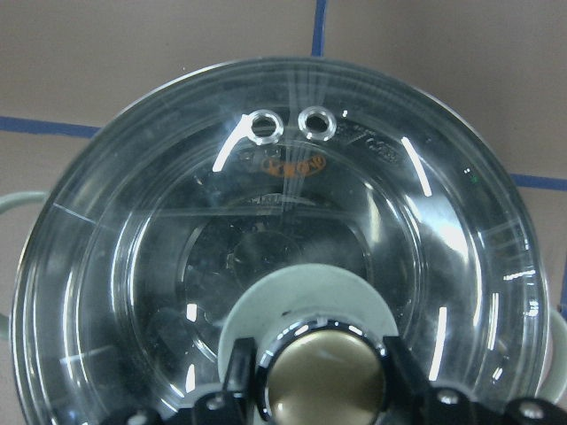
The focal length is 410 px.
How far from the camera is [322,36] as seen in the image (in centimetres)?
31.8

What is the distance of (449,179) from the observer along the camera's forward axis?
20.9 centimetres

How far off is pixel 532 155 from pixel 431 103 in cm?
19.7

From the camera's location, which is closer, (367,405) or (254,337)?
(367,405)

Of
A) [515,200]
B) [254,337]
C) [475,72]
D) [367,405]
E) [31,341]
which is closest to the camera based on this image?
[367,405]

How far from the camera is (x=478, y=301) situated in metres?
0.214

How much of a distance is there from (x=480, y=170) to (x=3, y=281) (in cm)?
32.8

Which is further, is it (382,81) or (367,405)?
(382,81)

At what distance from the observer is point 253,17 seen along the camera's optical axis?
0.310 meters

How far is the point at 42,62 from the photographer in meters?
0.294

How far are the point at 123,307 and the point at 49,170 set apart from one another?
14.6 cm

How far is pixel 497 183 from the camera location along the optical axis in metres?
0.202

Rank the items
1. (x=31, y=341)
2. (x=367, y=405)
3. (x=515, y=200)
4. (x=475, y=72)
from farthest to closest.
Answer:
(x=475, y=72), (x=515, y=200), (x=31, y=341), (x=367, y=405)

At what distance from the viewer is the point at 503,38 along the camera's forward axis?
336mm

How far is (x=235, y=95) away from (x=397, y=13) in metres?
0.196

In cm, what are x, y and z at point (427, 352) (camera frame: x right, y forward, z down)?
(7.5, 22.1, 7.6)

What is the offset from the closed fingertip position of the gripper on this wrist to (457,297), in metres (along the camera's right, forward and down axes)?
(0.079, 0.058, -0.013)

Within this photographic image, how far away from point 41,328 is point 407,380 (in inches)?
6.14

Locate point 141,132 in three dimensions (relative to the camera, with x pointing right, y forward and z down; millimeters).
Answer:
(-69, 192, -37)

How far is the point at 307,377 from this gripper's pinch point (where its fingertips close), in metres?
0.026

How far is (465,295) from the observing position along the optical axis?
21.7 cm

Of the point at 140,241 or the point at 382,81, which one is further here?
the point at 140,241

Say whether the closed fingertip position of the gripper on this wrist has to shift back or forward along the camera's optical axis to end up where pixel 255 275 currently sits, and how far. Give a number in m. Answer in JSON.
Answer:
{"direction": "forward", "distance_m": 0.089}

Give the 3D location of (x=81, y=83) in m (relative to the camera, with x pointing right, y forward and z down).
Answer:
(-0.150, 0.298, -0.094)

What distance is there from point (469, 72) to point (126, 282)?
302mm

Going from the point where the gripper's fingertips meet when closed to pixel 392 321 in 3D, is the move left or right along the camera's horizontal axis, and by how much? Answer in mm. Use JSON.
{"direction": "right", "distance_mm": 31}

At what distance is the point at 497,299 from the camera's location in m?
0.211
